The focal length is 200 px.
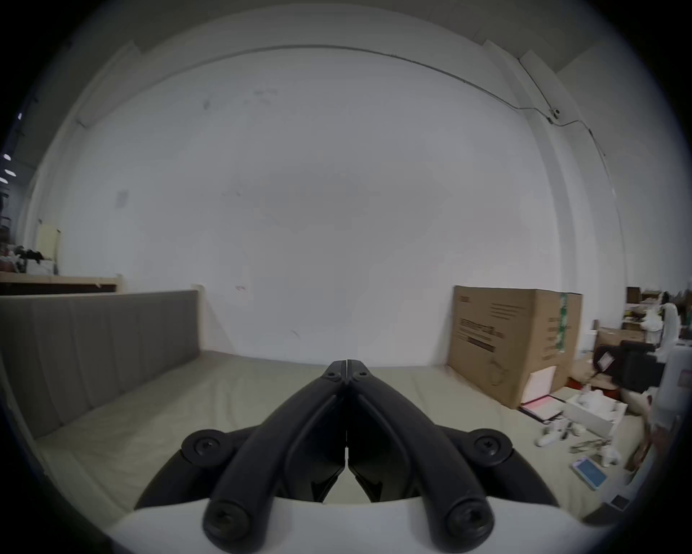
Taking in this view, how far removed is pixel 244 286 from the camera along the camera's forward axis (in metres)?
1.06

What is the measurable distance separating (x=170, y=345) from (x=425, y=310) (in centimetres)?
137.0

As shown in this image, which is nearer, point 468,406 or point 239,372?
point 468,406

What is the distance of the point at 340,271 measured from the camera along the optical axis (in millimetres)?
1105

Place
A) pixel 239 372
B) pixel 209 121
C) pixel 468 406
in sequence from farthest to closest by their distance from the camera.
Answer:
pixel 209 121
pixel 239 372
pixel 468 406

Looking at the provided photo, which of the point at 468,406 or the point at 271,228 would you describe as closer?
the point at 468,406

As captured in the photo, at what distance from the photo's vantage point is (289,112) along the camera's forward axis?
3.583ft

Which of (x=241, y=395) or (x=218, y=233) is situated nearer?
(x=241, y=395)

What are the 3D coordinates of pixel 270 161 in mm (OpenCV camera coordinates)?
(-469, -716, 1078)

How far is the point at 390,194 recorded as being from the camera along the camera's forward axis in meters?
1.14

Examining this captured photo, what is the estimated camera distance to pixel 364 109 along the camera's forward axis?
1137 mm

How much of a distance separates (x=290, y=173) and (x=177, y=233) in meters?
0.84

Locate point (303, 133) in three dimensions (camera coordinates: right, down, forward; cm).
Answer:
(-27.9, -93.9, 109.8)

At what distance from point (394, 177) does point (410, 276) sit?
24.20 inches

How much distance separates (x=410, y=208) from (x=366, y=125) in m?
0.66

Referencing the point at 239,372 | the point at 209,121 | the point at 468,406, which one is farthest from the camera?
the point at 209,121

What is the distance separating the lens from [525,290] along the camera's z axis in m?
0.61

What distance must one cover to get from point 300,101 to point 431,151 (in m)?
1.01

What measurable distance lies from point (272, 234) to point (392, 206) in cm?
70.8

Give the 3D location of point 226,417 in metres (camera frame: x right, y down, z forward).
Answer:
(-0.381, 0.443, 0.481)

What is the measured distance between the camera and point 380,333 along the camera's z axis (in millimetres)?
1113

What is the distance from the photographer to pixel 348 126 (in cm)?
112.4

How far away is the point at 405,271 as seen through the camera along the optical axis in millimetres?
1137
